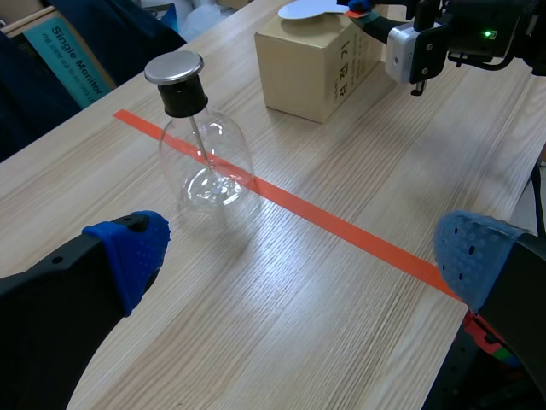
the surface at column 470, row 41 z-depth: 0.253 m
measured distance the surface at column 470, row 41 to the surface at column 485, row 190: 0.157 m
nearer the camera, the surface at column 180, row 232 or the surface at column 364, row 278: the surface at column 364, row 278
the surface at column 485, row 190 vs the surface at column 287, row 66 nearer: the surface at column 485, row 190
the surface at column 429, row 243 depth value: 0.317 m
